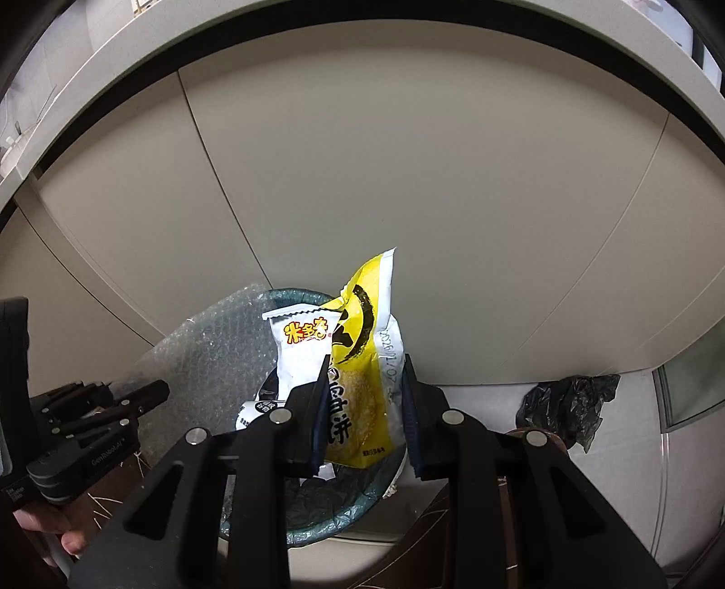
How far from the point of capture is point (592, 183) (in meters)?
0.164

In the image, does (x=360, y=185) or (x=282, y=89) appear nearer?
(x=282, y=89)

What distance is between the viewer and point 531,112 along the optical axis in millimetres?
134

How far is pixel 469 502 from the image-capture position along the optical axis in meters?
0.043

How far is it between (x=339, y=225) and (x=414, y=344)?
263 millimetres

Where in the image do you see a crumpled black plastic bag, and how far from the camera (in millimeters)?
(566,403), 543 millimeters

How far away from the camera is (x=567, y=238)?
22.1 centimetres

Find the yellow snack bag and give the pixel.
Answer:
(367, 344)

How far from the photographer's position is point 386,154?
184 mm

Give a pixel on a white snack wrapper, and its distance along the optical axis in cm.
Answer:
[301, 349], 13.3 cm

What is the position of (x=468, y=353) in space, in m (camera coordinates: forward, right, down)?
(0.465, 0.176, 0.102)

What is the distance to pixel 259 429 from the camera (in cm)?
6.6

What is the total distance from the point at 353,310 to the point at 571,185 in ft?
0.677

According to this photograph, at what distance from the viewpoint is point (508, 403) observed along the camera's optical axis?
0.680 m

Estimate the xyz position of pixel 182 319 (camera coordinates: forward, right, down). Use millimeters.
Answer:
(478, -380, 48)

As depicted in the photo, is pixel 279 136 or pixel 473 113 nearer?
pixel 473 113

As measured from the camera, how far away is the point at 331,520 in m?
0.175

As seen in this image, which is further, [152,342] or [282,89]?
[152,342]

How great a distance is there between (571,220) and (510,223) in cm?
6.4

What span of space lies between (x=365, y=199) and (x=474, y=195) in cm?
8.9
